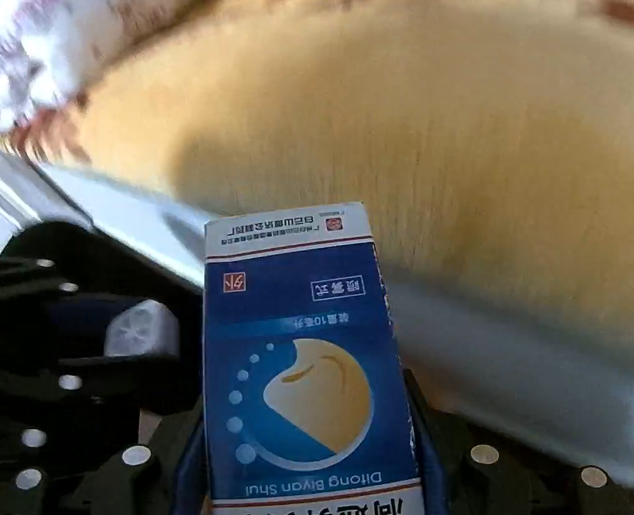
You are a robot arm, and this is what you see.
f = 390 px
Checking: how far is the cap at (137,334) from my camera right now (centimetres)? 15.7 cm
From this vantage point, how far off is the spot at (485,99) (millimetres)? 127 mm
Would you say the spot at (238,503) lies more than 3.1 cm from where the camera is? yes
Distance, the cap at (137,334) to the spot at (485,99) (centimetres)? 17.5 cm
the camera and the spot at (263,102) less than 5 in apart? no
